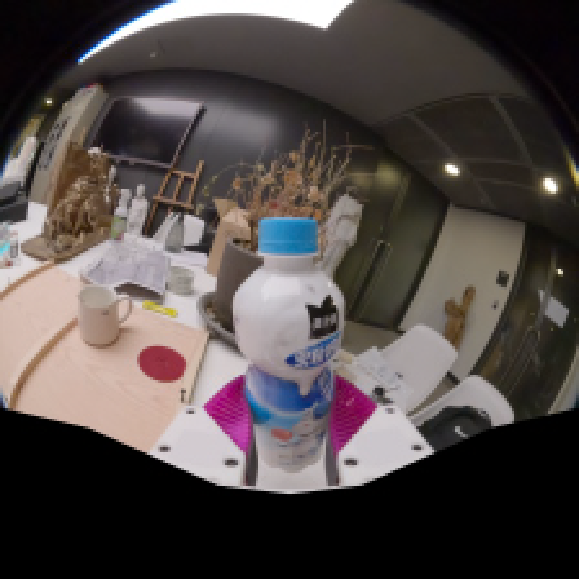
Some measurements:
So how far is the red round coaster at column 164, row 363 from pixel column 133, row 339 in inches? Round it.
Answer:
3 in
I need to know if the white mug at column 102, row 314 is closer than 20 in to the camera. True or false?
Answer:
true
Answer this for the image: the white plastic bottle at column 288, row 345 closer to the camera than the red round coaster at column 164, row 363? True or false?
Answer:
true
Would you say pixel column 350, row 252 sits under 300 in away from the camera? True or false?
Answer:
true
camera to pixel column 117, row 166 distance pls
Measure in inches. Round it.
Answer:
70 in
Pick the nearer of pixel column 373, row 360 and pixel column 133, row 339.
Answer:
pixel column 133, row 339
